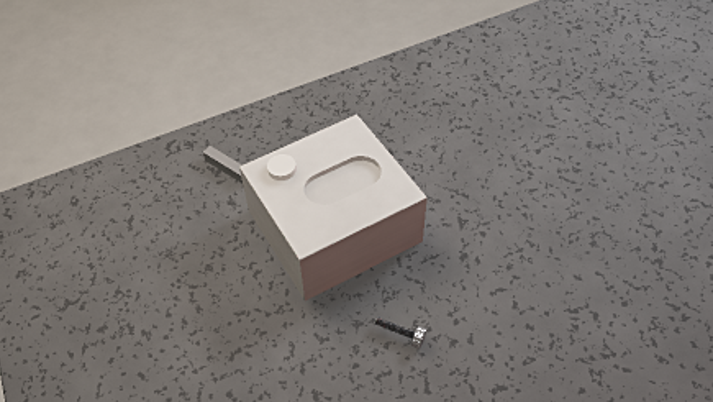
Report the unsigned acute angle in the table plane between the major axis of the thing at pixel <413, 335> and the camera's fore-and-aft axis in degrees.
65°

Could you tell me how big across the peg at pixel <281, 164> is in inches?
1.1 inches

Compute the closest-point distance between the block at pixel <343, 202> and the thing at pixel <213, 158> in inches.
1.3 inches

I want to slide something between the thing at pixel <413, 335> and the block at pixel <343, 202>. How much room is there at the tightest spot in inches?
2.2 inches

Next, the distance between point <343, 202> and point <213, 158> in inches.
7.6 inches

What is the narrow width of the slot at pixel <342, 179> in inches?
1.6 inches

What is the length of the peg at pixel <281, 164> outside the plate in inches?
0.3 inches

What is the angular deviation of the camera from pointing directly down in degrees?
38°

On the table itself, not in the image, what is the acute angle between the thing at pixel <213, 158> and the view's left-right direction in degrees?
37°

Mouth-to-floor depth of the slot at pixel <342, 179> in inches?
0.3 inches

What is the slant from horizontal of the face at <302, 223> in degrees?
0°

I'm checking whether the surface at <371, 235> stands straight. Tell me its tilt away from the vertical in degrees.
1°

